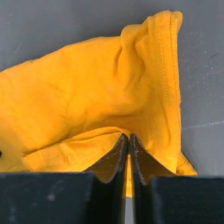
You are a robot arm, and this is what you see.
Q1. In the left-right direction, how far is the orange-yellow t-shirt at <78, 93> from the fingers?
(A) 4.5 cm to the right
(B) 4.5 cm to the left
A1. B

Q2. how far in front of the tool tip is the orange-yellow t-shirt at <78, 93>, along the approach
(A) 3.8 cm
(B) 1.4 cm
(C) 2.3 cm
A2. A

